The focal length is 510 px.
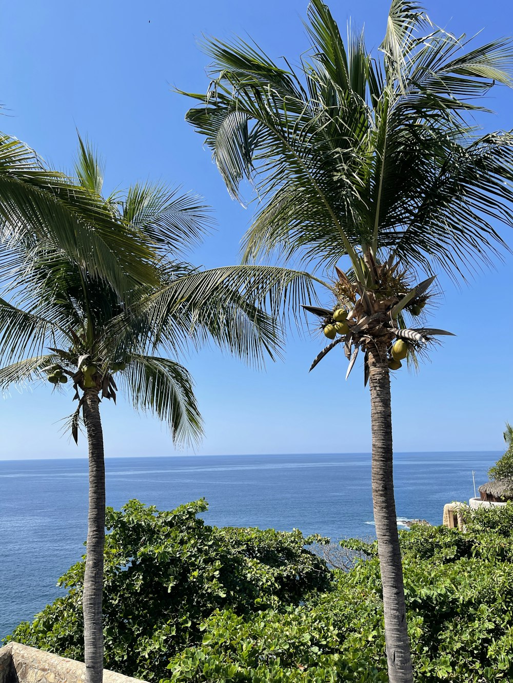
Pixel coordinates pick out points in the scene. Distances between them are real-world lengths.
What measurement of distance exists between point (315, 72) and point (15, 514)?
285 feet

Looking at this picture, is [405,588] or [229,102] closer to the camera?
[229,102]

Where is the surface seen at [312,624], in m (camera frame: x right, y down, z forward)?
(0.65, 3.28, 5.91)

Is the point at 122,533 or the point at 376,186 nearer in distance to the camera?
the point at 376,186

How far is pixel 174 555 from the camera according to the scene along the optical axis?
8.66 metres

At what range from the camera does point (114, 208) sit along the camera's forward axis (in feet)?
23.5

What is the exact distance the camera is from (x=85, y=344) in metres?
7.06

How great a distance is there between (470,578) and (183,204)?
22.0 feet

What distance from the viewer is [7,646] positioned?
7.64 m

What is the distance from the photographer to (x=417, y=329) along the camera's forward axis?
4.32 metres

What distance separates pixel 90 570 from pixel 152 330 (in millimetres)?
3156

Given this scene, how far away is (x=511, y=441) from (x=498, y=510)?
2096cm

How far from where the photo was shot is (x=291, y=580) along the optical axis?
32.9 feet

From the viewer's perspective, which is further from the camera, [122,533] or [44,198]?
[122,533]

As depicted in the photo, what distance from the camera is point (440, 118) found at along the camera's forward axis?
4.57m

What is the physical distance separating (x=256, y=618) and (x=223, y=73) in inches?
243

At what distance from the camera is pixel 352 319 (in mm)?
4648

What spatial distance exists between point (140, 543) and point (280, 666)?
14.4 feet

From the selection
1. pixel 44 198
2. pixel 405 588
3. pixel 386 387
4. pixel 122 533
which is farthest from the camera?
pixel 122 533

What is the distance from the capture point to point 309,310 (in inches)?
189

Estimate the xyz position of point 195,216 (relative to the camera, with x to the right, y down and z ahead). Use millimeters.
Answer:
(-930, -1908, 7828)

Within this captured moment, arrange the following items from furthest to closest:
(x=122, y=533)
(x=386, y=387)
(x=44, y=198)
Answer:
(x=122, y=533)
(x=386, y=387)
(x=44, y=198)

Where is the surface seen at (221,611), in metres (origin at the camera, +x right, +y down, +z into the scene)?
(-0.54, 4.22, 7.98)
